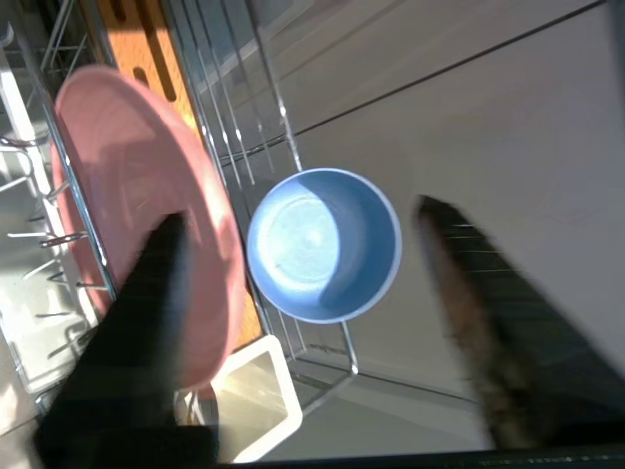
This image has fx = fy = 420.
Prompt: Tell me how far into the scene the point at (111, 122) sits, measured from the camera. Tell me briefly.
Response: Estimated at 24.7cm.

Prompt: Tell me the distance between the camera and the point at (405, 114). Tell me briefly.
Response: Roughly 40.5cm.

Prompt: Work out how far the point at (581, 300) is from the camera's viewpoint. Tell me briefly.
Response: 34.0cm.

